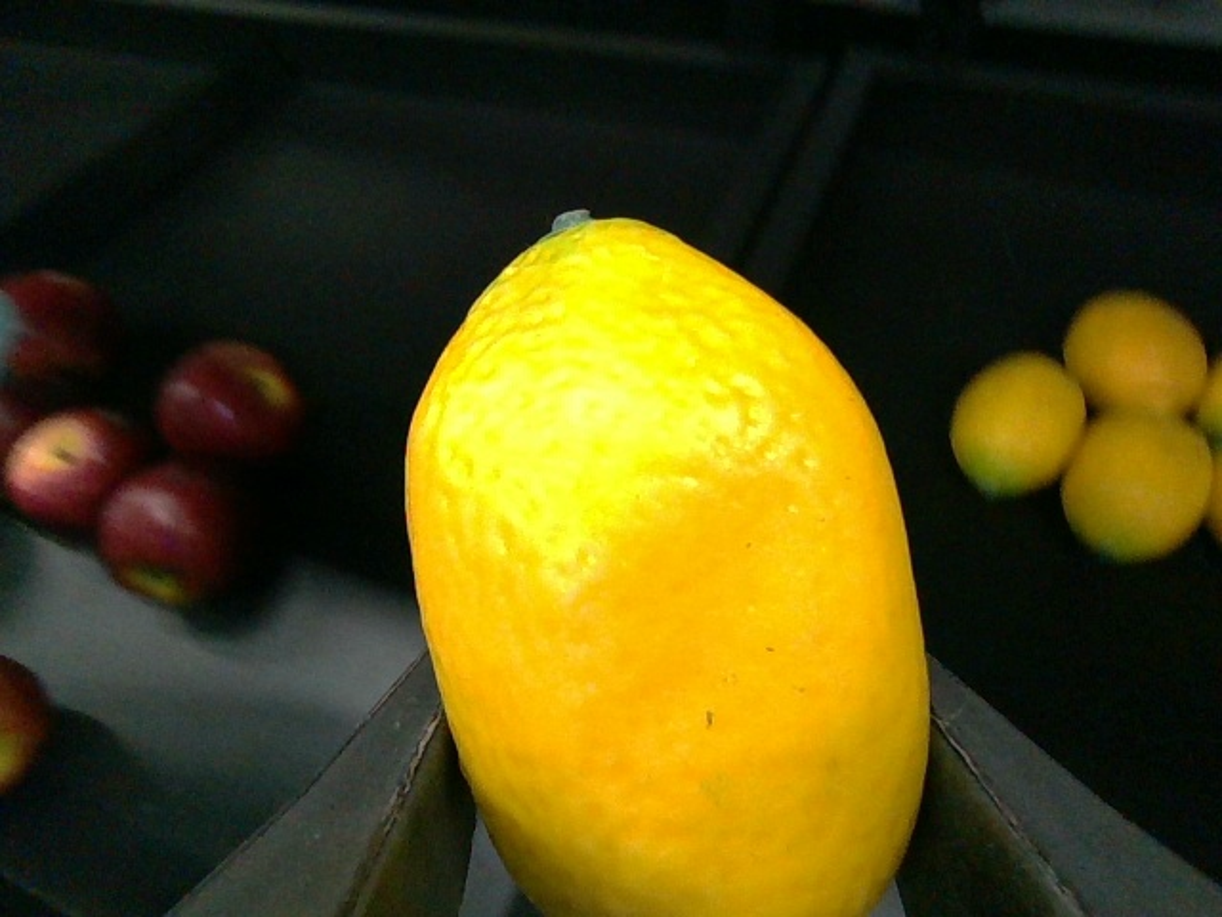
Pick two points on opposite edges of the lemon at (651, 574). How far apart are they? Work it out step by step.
Real span ≈ 4.9 cm
Edge pixels: (420, 609), (906, 536)
Span in the image = √((906 - 420)² + (609 - 536)²) = 491 px
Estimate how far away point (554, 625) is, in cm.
6.5
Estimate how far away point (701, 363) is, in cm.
7.0
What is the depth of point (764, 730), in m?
0.06
